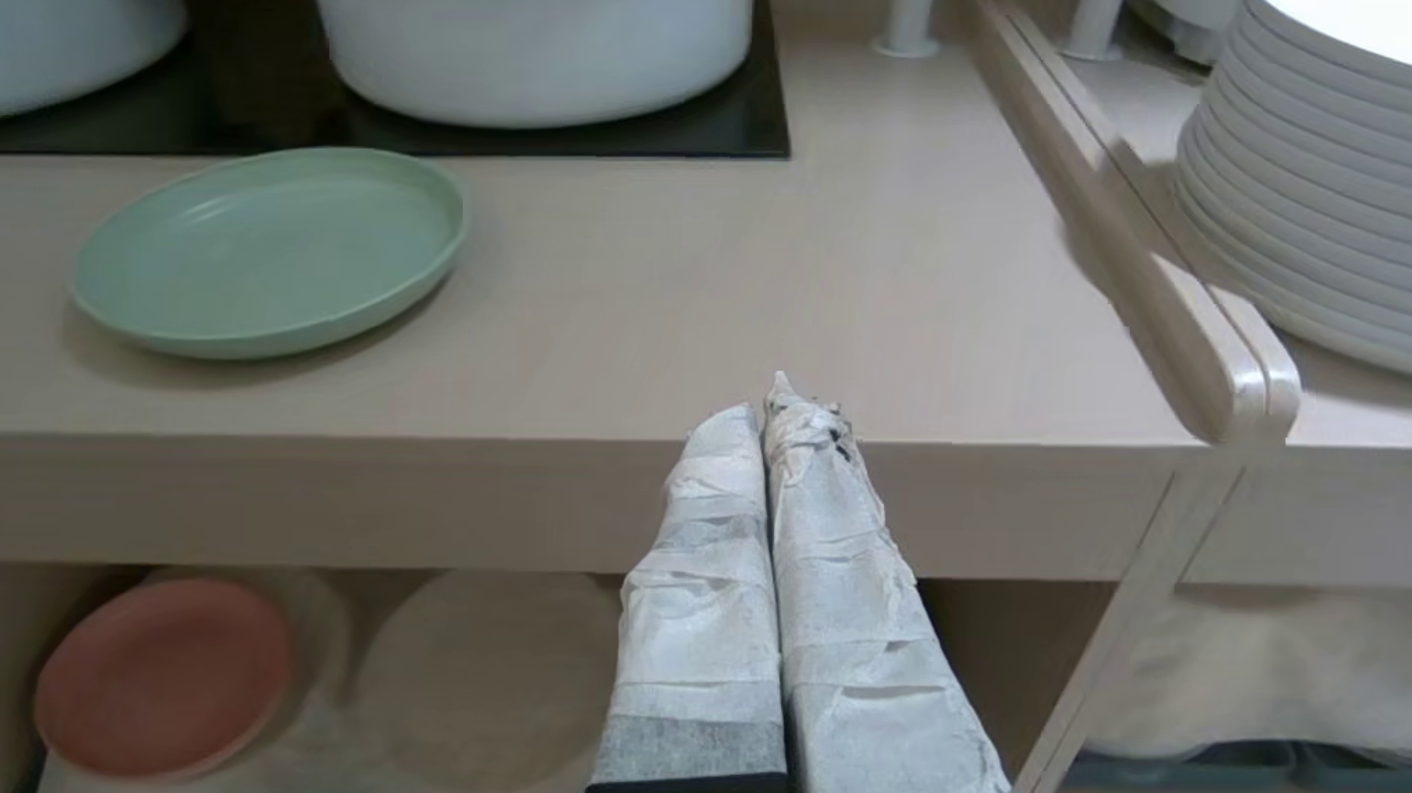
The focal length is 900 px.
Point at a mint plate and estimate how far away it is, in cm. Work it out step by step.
Position in the image: (268, 250)
Endpoints: (69, 294), (466, 218)
Size in the image = √((466 - 69)² + (294 - 218)²) = 404 px
Physical size ≈ 19.1 cm
Distance = focal length × physical size / size in the image = 900 × 19.1 / 404 = 42.5 cm
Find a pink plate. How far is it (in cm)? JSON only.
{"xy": [160, 678], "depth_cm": 76.3}
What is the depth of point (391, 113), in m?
0.60
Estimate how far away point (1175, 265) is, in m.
0.43
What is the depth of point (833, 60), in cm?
67.7
